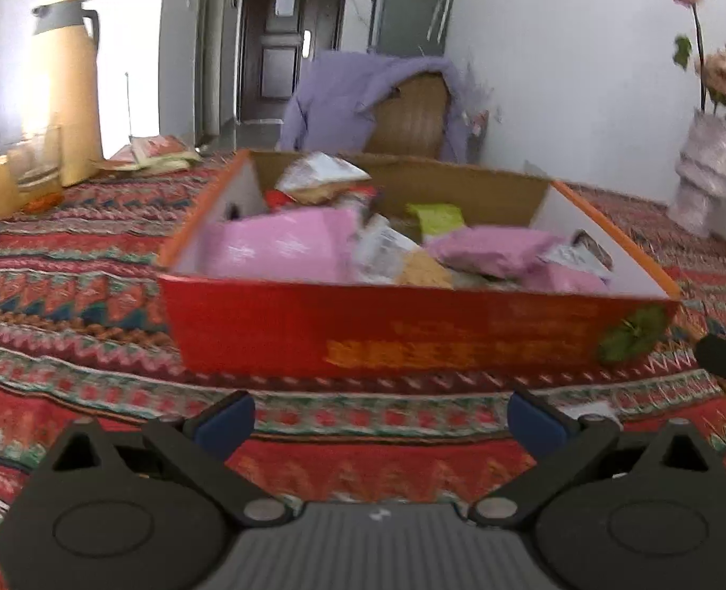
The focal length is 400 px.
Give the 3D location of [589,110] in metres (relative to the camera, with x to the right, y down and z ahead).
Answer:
(0.741, -0.615, 1.054)

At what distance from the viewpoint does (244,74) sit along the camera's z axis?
394.8cm

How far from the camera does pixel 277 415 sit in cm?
20.2

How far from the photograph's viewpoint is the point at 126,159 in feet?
1.617

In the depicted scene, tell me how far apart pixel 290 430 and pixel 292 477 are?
1.12 inches

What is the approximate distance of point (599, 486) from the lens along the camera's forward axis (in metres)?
0.057

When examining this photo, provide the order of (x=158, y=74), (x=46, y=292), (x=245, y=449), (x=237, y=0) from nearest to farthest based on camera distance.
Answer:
(x=245, y=449)
(x=46, y=292)
(x=158, y=74)
(x=237, y=0)

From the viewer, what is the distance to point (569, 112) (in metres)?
1.164

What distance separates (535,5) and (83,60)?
170.9 centimetres

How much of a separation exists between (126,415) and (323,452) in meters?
0.112

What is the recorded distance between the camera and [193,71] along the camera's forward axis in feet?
9.022

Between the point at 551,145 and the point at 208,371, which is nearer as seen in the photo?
the point at 208,371

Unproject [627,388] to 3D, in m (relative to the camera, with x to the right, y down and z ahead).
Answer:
(0.189, 0.067, 0.233)

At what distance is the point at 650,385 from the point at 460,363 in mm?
162

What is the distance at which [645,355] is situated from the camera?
0.780 ft

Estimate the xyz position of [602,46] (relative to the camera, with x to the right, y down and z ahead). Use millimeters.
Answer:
(760, -807, 917)

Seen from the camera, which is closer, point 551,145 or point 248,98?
point 551,145

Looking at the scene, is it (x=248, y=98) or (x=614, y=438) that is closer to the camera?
(x=614, y=438)

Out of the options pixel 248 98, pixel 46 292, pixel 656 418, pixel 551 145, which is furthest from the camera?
pixel 248 98

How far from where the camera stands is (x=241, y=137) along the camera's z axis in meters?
3.567

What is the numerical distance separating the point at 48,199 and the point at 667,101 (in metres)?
1.286

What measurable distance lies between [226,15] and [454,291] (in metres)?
4.364

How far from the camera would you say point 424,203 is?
40.2 cm
